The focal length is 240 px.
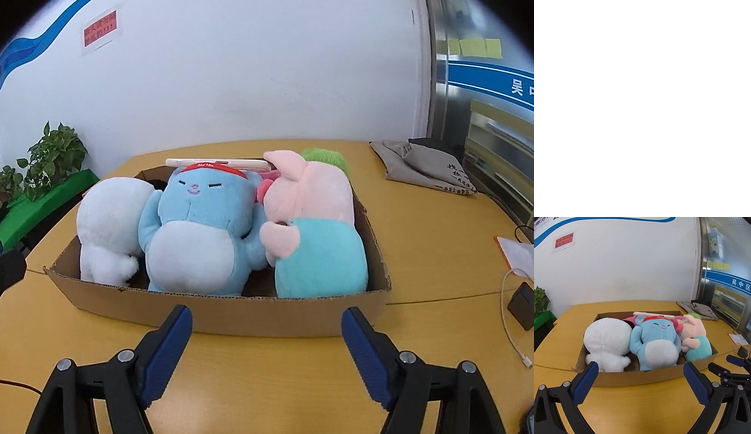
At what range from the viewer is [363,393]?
172 mm

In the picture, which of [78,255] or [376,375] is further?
[78,255]

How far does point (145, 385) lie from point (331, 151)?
26.9 cm

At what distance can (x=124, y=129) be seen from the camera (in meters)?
0.94

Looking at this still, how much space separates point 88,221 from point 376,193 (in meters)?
0.57

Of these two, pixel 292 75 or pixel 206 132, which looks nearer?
pixel 292 75

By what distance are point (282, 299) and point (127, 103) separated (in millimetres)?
1133

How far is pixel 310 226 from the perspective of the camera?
21.4 cm

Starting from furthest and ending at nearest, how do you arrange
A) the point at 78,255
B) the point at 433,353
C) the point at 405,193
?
the point at 405,193 > the point at 78,255 > the point at 433,353

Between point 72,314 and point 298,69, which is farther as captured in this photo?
point 298,69

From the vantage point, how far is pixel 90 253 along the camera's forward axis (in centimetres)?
26.6

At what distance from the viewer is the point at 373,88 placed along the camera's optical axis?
30.44 inches

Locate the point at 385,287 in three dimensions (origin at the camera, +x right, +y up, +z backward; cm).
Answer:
(11.2, -6.5, -19.7)

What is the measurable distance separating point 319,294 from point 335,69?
34.58 inches

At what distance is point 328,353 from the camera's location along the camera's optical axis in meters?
0.22

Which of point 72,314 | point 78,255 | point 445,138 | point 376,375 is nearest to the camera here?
point 376,375

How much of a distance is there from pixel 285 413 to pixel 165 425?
124 millimetres

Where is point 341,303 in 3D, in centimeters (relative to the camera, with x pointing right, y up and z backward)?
(6.6, -7.5, -19.1)

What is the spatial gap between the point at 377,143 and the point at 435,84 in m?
0.41

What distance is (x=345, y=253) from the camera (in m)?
0.20

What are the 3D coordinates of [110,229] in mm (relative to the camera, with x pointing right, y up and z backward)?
(-208, -11, -267)

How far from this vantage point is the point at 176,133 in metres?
0.95

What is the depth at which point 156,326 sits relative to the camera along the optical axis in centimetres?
25.0
